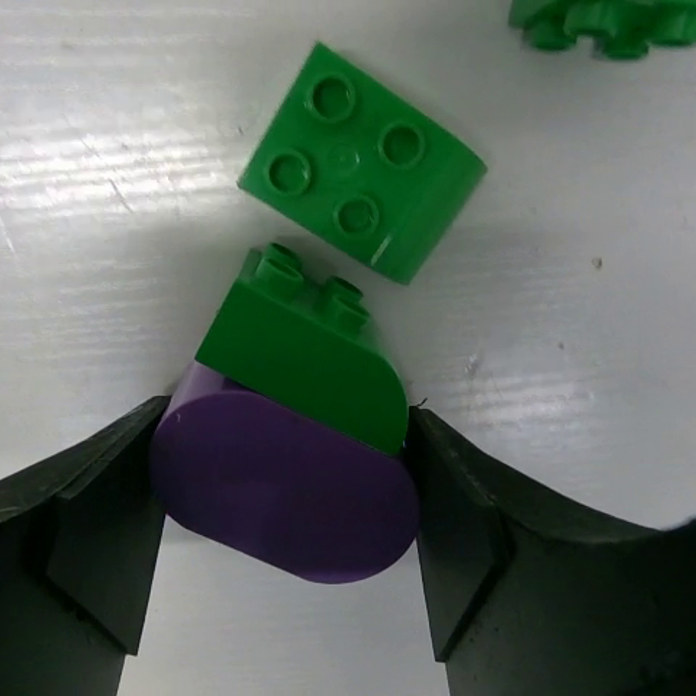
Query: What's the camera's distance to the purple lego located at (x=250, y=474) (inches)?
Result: about 4.7 inches
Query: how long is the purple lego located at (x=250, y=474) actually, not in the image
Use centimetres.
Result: about 6.1 centimetres
